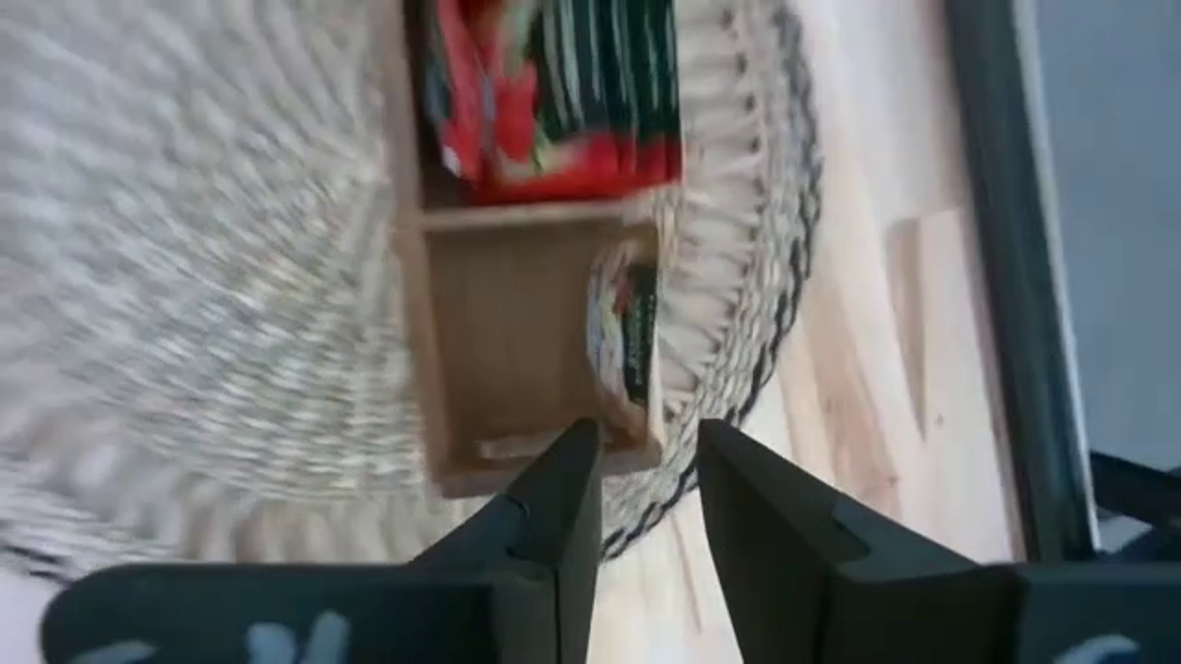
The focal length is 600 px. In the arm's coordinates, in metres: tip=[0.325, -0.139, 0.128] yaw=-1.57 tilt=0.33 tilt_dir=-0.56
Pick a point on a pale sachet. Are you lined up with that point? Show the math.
Pale sachet: pixel (624, 318)
Where the gripper would land: (567, 362)
Offset right in the image ≈ 0.013 m
Offset up in the image ≈ 0.018 m
Image right, in the arm's axes = (cos(yaw), sin(yaw)) = (cos(-1.57), sin(-1.57)) = (0.001, -1.000)
Image up, in the arm's axes = (-sin(yaw), cos(yaw)) = (1.000, 0.001)
Move = offset right × image right + offset up × image up = 0.013 × (0.001, -1.000) + 0.018 × (1.000, 0.001) = (0.018, -0.013) m
Target = tip + move = (0.325, -0.139) + (0.018, -0.013) = (0.343, -0.152) m
Distance to move = √(0.018² + (-0.013)²) = 0.022 m
Lined up (within 0.02 m)? 0.022 ≥ 0.02, so no
